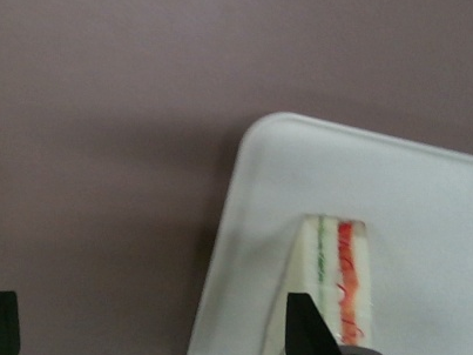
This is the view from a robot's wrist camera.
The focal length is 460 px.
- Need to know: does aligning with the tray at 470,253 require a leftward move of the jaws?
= no
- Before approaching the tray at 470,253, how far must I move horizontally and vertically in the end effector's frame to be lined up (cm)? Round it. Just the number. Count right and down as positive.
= [24, 6]
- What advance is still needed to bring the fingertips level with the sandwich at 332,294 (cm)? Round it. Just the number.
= 15
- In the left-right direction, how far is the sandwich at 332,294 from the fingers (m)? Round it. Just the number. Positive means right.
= 0.12
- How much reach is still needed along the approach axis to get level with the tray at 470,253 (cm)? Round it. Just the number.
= 19
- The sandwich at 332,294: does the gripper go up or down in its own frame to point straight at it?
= down
